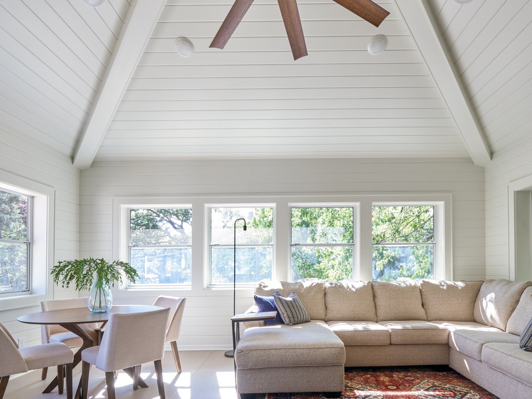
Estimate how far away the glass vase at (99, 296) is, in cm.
464.8
